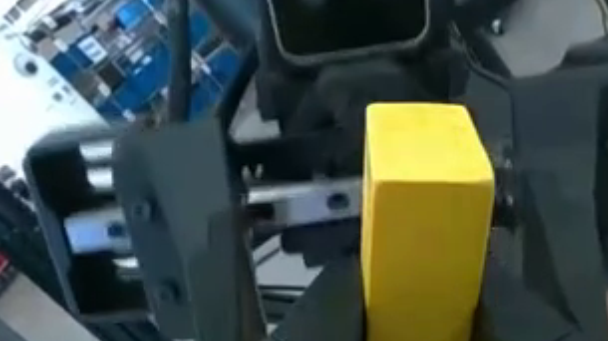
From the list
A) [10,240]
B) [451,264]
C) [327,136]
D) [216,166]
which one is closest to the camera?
[451,264]

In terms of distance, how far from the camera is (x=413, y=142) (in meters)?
0.09

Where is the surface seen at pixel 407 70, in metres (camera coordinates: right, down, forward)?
(0.028, -0.027, 0.175)

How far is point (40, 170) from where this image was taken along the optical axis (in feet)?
0.57

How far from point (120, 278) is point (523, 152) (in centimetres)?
12.2

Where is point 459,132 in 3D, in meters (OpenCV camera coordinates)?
(0.022, -0.005, 0.089)

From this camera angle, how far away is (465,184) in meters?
0.08

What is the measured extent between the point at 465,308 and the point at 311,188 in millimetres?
91

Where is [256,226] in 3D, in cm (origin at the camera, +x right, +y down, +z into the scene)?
(-1.3, 1.5, 17.4)

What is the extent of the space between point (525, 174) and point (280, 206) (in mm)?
67

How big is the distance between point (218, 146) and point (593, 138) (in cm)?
8.4

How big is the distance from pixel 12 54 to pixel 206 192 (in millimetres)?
3951

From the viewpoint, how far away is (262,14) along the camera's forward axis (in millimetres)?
172

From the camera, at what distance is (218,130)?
153 mm

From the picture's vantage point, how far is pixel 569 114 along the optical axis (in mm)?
140

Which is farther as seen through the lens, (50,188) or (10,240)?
(10,240)

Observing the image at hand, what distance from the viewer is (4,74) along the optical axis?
11.849ft

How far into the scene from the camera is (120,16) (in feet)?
13.02

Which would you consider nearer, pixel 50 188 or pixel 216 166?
pixel 216 166

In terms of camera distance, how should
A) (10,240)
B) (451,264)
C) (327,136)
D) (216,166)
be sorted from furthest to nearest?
(10,240)
(327,136)
(216,166)
(451,264)

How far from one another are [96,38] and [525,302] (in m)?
4.12

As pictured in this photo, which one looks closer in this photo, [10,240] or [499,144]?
[499,144]

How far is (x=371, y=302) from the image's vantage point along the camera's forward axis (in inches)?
3.34
